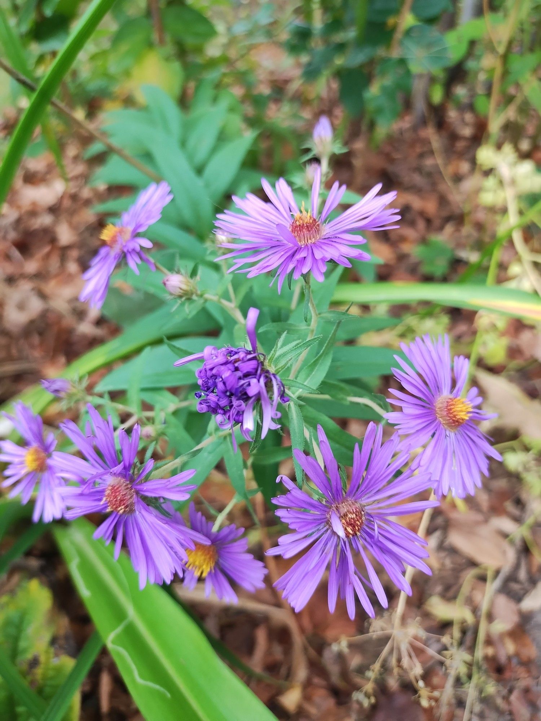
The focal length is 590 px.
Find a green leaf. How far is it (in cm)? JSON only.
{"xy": [295, 435], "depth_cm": 13.5}
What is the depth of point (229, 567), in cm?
16.9
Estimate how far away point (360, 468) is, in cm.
13.4
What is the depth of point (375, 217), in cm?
13.7
